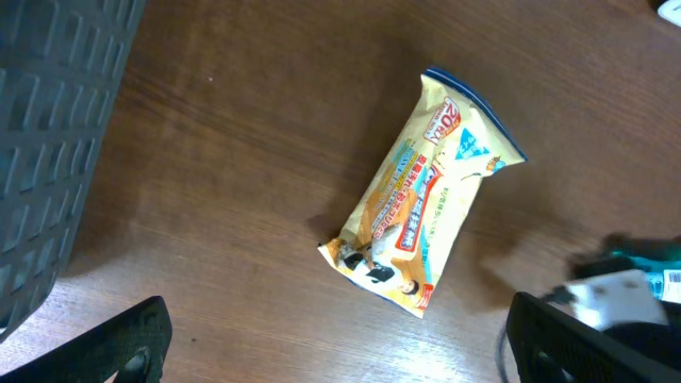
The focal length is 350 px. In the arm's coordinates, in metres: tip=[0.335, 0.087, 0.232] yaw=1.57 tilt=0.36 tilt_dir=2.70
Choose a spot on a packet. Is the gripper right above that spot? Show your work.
Packet: pixel (454, 145)
Spot straight below the gripper: (301, 193)
Error right in the picture ≈ 0.134 m
Error up in the picture ≈ 0.047 m
Picture right, in the arm's axes = (cos(yaw), sin(yaw)) = (cos(1.57), sin(1.57)) = (0.001, 1.000)
Picture up, in the arm's axes = (-sin(yaw), cos(yaw)) = (-1.000, 0.001)
Move = error right × picture right + error up × picture up = 0.134 × (0.001, 1.000) + 0.047 × (-1.000, 0.001) = (-0.047, 0.134) m
Goal = tip + move = (0.335, 0.087) + (-0.047, 0.134) = (0.288, 0.221) m
Distance to move = √((-0.047)² + 0.134²) = 0.142 m
Lined up (within 0.02 m)? 0.142 ≥ 0.02, so no
